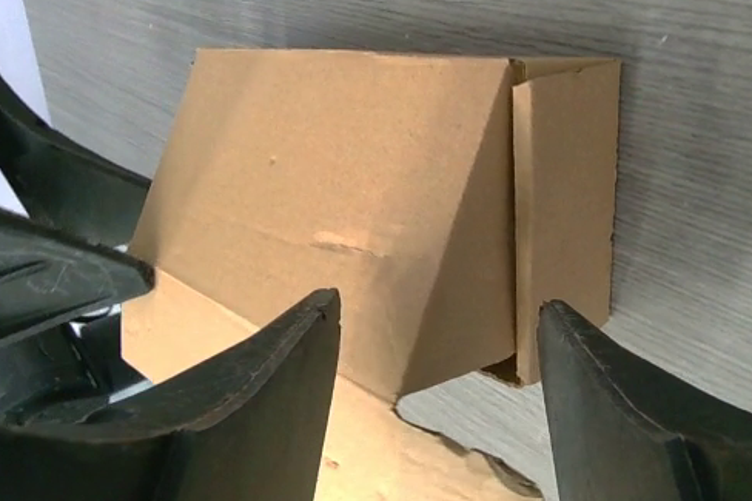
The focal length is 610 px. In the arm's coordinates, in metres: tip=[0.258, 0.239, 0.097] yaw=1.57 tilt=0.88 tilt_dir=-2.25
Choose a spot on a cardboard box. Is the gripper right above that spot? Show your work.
Cardboard box: at (436, 188)
Spot straight below the gripper: (445, 303)
Offset right in the image ≈ -0.012 m
Offset up in the image ≈ 0.026 m
Image right, in the arm's axes = (cos(yaw), sin(yaw)) = (cos(1.57), sin(1.57)) = (0.001, 1.000)
Image up, in the arm's axes = (-sin(yaw), cos(yaw)) = (-1.000, 0.001)
Move = offset right × image right + offset up × image up = -0.012 × (0.001, 1.000) + 0.026 × (-1.000, 0.001) = (-0.026, -0.012) m
Target = tip + move = (0.258, 0.239) + (-0.026, -0.012) = (0.232, 0.227) m
Distance to move = √((-0.026)² + (-0.012)²) = 0.029 m
Lined up (within 0.02 m)? 0.029 ≥ 0.02, so no
